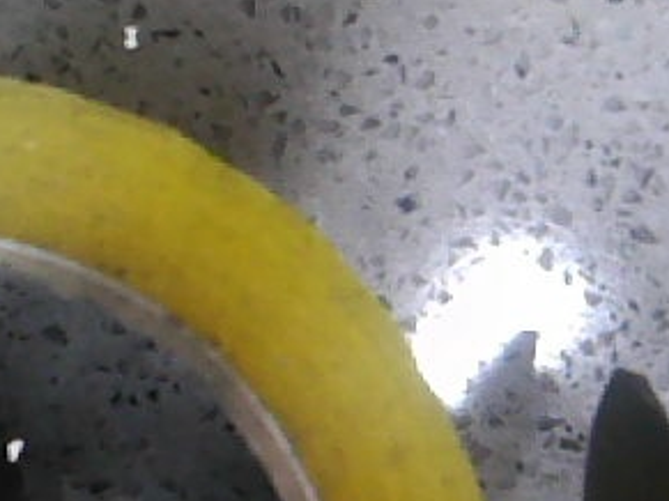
How far away from the viewer does point <594, 106> sit? Measure in metres. No need to be exact.
approximately 0.15 m
I'd like the distance from the camera to point <477, 359>. Measure in metres. No need to be exact.
approximately 0.15 m
Please determine how far apart point <477, 359> and point <272, 164> are. Measure in metres. No need to be exact.
approximately 0.04 m
Depth to point <90, 449>, please. Measure in metres. No need to be exact.
approximately 0.15 m
Need the closer of point <488, 495> and point <240, 212> to the camera.
point <240, 212>
